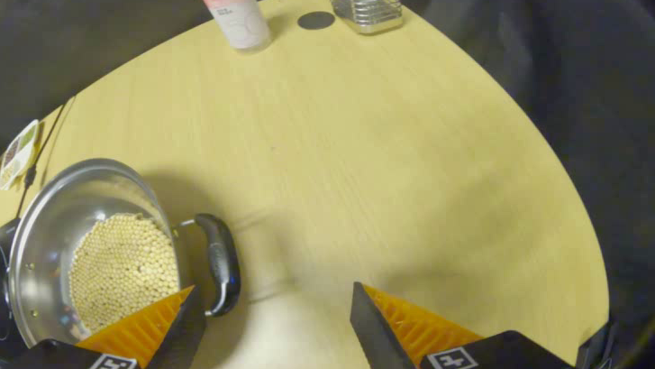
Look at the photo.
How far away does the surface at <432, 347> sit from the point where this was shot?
9 cm.
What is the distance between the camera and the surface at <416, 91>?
27 cm.
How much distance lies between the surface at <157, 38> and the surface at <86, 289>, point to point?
47 cm.
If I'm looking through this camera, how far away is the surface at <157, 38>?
38 cm.
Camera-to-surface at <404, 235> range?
22 cm.
